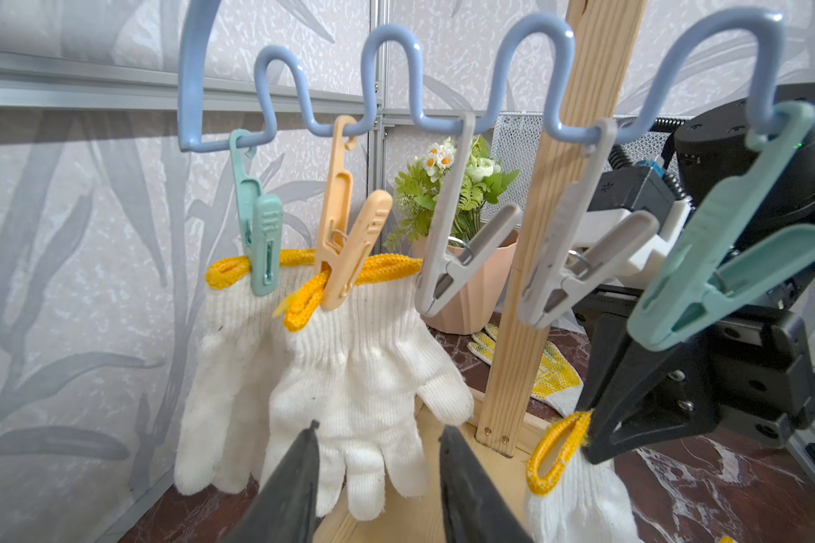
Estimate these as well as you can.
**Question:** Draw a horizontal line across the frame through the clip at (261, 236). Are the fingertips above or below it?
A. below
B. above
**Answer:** A. below

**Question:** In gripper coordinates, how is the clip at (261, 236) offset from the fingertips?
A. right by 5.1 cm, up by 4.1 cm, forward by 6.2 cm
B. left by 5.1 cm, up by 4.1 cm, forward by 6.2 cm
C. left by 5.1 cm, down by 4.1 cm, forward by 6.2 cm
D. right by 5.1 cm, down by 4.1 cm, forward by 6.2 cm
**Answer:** B. left by 5.1 cm, up by 4.1 cm, forward by 6.2 cm

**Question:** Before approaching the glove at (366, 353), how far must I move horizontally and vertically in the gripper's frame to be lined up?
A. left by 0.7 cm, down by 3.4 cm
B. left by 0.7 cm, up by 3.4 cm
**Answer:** A. left by 0.7 cm, down by 3.4 cm

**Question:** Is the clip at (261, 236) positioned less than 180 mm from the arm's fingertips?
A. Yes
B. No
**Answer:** A. Yes

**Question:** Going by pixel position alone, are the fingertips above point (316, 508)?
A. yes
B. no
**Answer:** A. yes

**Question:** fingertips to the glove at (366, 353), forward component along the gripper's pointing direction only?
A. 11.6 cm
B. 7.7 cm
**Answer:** B. 7.7 cm

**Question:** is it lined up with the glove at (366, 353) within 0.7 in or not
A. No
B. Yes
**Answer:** A. No

